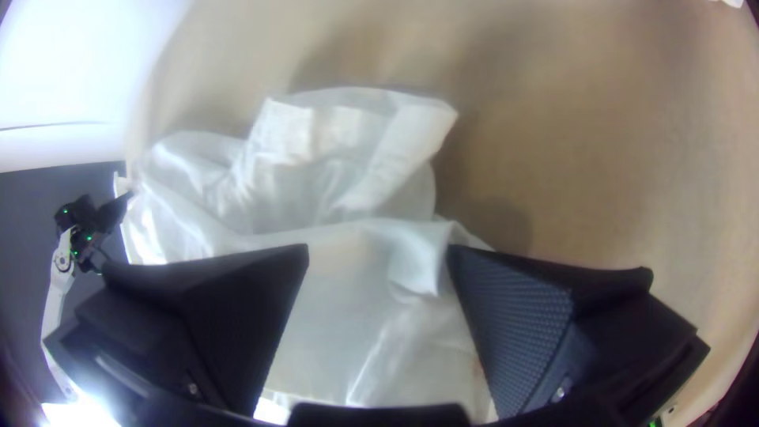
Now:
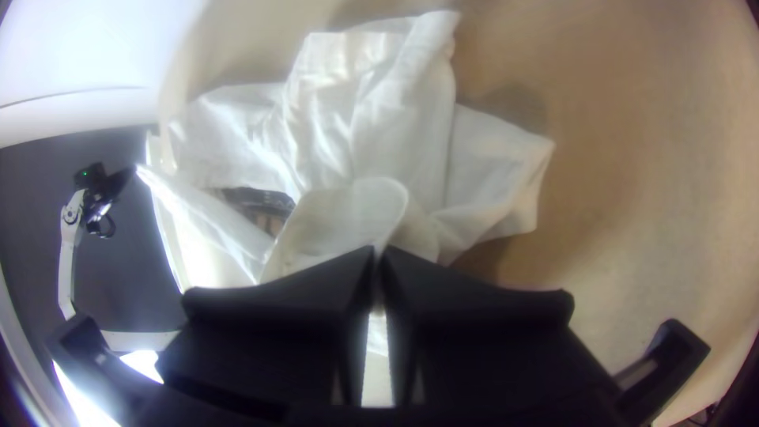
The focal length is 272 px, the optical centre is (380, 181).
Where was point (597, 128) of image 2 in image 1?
[612, 185]
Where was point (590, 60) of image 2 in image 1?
[605, 107]
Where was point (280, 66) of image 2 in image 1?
[240, 117]
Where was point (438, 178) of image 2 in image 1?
[438, 265]
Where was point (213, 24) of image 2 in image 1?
[174, 60]
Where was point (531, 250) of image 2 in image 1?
hidden
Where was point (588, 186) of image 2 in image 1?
[601, 248]
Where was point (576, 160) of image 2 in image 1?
[590, 224]
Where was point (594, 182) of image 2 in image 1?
[607, 243]
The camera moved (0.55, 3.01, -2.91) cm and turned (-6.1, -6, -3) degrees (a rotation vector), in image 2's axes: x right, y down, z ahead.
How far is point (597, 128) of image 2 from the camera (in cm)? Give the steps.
In image 1: (612, 185)
Lens distortion: too large to triangulate
Depth by eye ~ 12.1 cm
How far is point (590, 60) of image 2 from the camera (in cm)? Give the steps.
In image 1: (605, 107)
Lens distortion: too large to triangulate
Depth by eye ~ 11.5 cm
